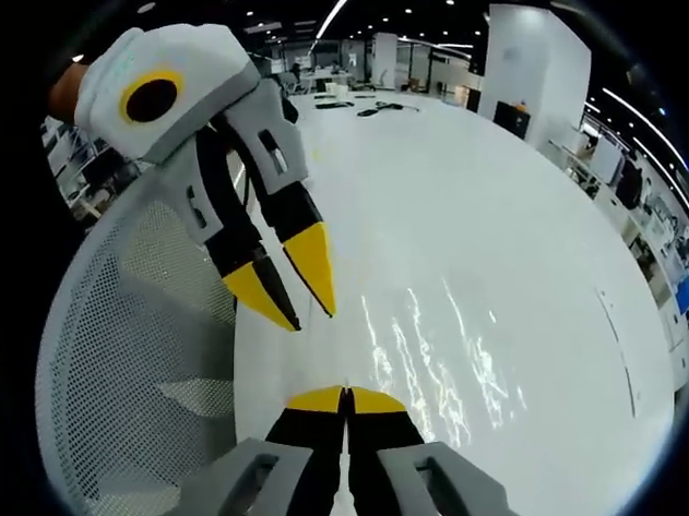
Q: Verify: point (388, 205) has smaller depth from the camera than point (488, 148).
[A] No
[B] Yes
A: [B]
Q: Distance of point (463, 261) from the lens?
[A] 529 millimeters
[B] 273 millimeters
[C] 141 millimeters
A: [B]
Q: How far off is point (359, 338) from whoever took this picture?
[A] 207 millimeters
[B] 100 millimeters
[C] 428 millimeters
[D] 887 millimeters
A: [A]
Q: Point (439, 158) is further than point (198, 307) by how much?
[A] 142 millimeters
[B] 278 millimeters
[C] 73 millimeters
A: [B]
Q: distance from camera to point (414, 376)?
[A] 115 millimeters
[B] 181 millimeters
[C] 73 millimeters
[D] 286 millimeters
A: [B]
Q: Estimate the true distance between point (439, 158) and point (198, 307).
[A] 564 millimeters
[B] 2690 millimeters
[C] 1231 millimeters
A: [A]
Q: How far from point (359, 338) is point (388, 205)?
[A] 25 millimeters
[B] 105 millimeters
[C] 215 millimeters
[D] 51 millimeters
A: [C]
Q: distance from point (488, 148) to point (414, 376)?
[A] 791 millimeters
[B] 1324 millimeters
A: [A]
